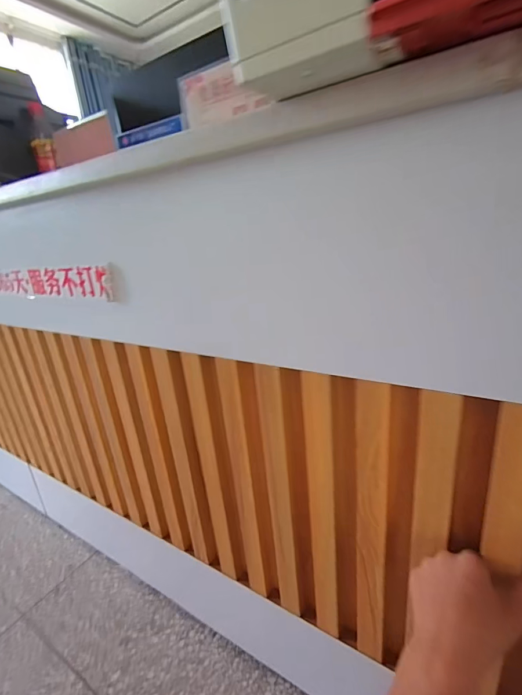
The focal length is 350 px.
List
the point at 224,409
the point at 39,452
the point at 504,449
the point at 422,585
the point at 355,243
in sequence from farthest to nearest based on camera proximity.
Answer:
the point at 39,452
the point at 355,243
the point at 224,409
the point at 422,585
the point at 504,449

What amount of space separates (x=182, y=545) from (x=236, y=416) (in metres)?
0.41

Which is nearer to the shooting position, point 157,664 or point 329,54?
point 329,54

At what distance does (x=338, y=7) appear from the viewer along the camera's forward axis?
21.8 centimetres

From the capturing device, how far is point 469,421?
1.136 feet

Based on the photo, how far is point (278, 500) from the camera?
516 millimetres

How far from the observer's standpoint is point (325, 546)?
1.628ft

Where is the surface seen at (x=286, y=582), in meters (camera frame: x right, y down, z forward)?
(0.042, 0.379, 0.567)

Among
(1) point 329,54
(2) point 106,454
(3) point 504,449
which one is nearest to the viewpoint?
(1) point 329,54

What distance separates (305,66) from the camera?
25.1 cm

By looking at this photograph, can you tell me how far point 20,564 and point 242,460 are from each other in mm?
928

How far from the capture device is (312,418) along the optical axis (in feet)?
1.40

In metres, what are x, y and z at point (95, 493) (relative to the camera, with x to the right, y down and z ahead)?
(-0.409, 0.362, 0.870)

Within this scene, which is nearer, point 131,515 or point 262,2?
point 262,2

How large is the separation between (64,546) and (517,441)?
118.1cm

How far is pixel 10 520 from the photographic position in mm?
1144

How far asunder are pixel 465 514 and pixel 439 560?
60mm

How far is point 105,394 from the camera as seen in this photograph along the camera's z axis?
0.68 m

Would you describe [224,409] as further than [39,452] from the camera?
No

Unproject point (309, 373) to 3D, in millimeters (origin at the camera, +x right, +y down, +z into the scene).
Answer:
(56, 31, 409)

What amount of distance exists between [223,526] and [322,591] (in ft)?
0.63

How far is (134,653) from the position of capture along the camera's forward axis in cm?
76.1

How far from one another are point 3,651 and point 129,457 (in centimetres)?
54.1
